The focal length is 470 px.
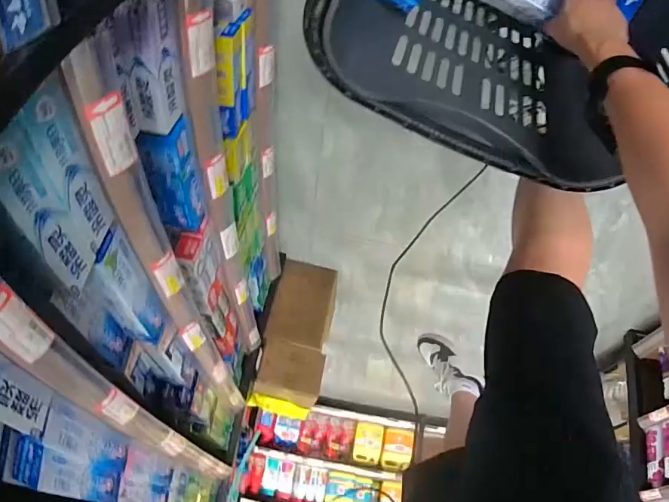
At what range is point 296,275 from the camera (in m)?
1.496

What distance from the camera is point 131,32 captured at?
1.452 feet

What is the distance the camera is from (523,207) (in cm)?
63.2

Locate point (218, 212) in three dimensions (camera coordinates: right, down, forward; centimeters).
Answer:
(-21.0, -6.9, 82.0)

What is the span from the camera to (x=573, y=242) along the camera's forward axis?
57.1 centimetres

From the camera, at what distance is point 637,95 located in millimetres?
296

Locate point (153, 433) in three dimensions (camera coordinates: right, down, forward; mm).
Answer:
(-292, 270, 642)

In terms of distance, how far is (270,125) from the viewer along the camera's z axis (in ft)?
3.261

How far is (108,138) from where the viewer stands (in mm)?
401

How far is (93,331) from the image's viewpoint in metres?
0.542

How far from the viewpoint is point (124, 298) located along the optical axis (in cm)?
54.1
